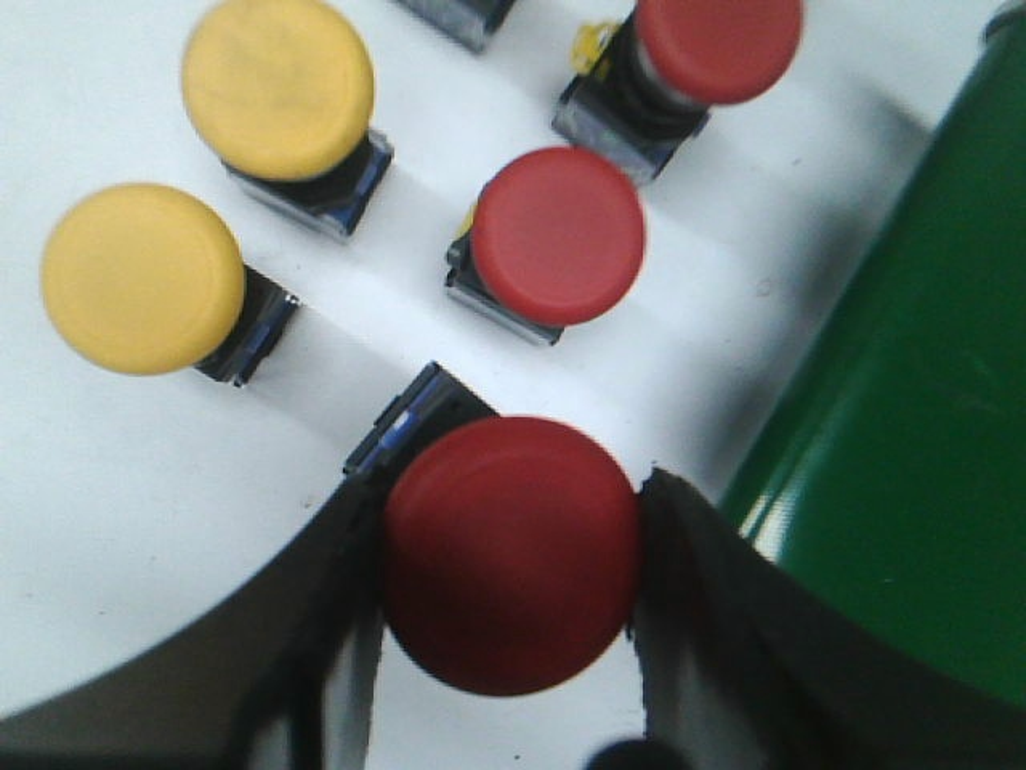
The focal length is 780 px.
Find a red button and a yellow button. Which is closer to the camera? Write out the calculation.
Red button: pixel (515, 541), depth ≈ 11.2 cm
Yellow button: pixel (145, 273), depth ≈ 15.7 cm
Compare the depths: 11.2 < 15.7
Answer: red button
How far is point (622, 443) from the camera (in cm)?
24.5
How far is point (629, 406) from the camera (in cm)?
24.6
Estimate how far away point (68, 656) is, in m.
0.221
